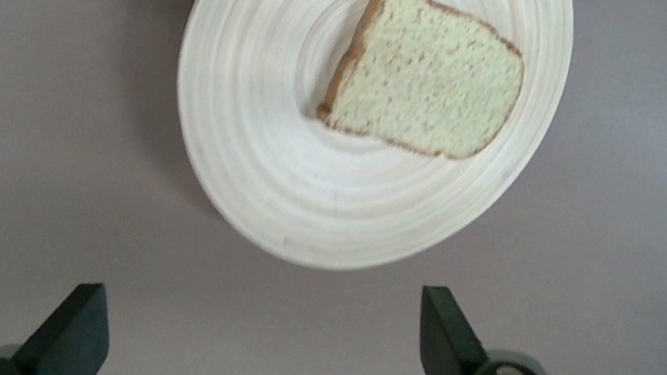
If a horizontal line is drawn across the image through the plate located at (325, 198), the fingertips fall below it.
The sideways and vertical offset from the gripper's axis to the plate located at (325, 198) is 1.3 inches right and 1.0 inches down.
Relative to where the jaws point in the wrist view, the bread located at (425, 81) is 2.6 inches up.
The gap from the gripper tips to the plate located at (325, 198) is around 10.3 inches.
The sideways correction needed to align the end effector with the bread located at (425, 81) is 4.2 inches right.
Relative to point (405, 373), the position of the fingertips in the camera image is higher.
